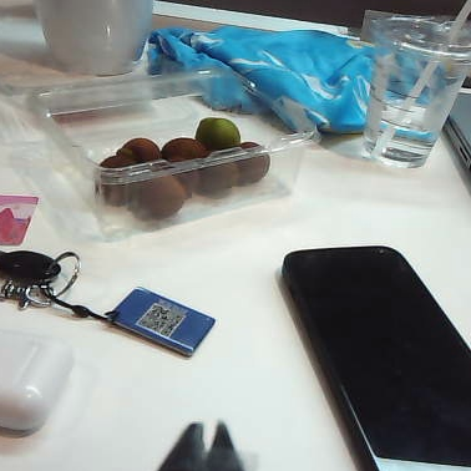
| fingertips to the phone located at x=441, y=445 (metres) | 0.19 |
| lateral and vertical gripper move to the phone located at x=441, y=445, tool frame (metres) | right 0.09, then down 0.13 |
